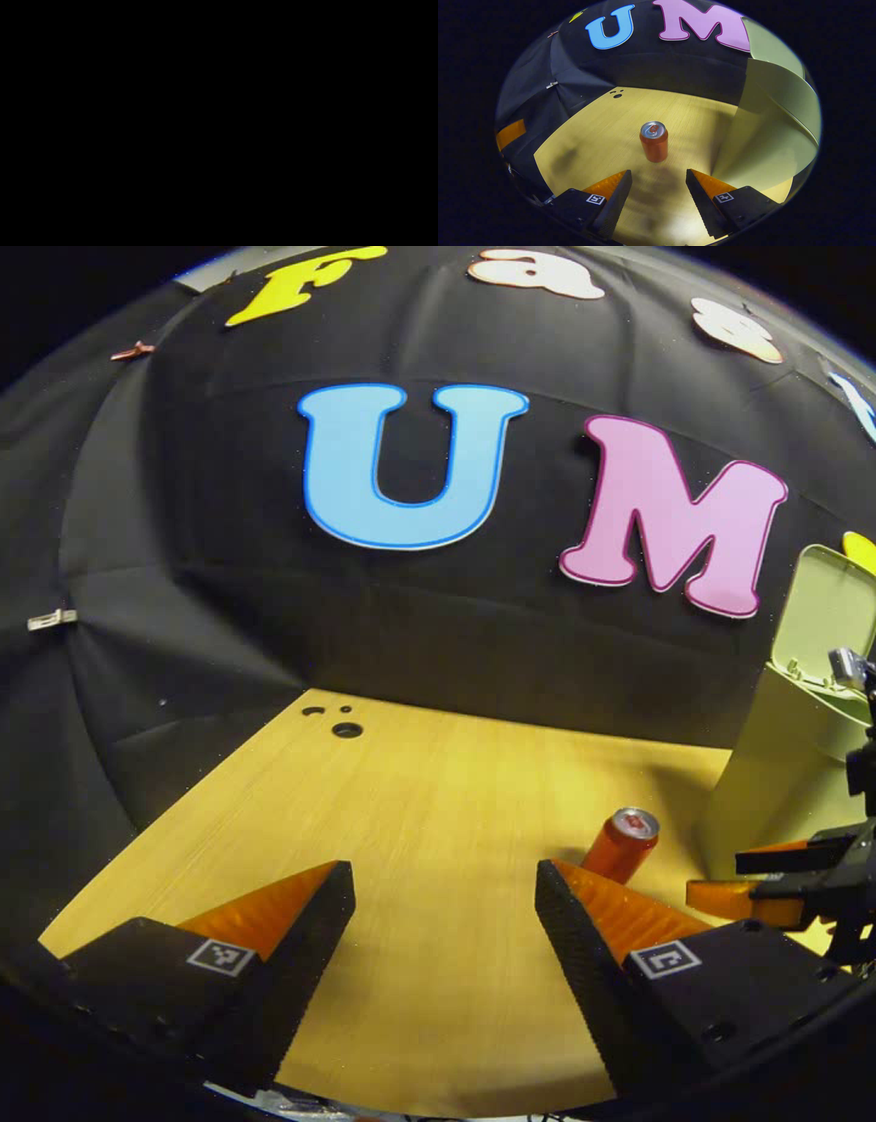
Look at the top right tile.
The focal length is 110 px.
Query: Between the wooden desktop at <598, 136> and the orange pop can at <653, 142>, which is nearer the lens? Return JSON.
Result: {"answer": "orange pop can"}
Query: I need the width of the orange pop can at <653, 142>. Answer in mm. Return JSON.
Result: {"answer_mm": 55}
